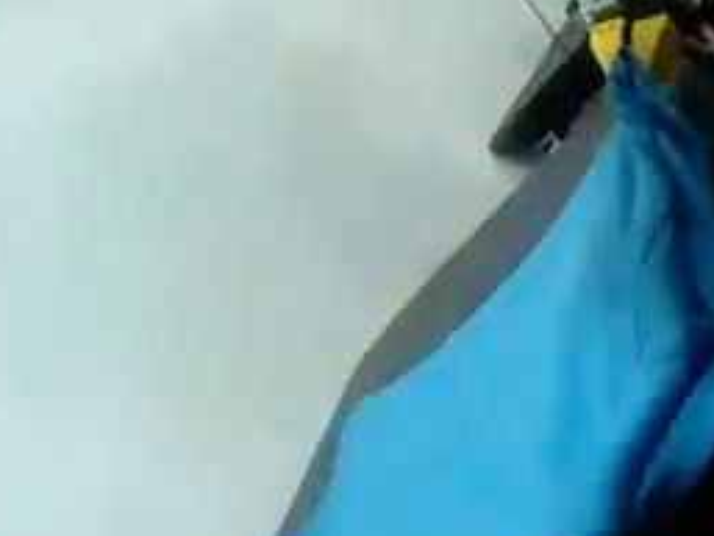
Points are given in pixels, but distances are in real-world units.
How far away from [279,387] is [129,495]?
0.291m

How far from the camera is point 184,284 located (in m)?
0.912

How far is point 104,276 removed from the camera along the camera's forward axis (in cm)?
85.9

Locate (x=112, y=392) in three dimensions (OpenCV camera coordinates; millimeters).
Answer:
(-359, 163, 775)

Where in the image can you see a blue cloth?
[557,387]

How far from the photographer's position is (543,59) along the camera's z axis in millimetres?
1740

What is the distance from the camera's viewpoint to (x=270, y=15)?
1347 mm

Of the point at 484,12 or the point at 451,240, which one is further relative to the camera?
the point at 484,12

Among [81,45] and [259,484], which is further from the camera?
[81,45]

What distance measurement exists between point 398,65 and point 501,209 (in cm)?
89.4

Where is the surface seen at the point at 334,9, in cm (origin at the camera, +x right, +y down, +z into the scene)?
(-9.8, -67.5, 146.5)

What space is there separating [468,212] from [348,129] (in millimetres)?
323

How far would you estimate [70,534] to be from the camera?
64.9cm

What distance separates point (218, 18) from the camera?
4.142ft

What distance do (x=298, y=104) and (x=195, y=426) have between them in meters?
0.711

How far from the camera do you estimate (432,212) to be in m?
1.235

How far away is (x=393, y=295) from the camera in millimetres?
1077

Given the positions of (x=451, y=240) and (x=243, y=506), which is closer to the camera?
(x=243, y=506)
